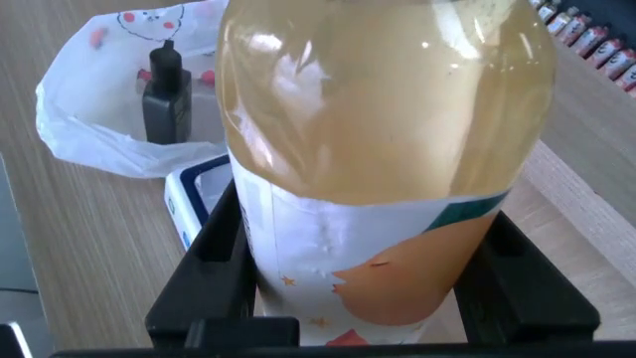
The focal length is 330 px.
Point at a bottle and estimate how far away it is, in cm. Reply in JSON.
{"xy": [166, 99], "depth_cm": 35.6}
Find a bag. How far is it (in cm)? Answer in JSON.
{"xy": [72, 117], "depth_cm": 32.6}
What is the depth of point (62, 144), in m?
0.36
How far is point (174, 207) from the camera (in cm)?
34.4
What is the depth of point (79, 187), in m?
0.35
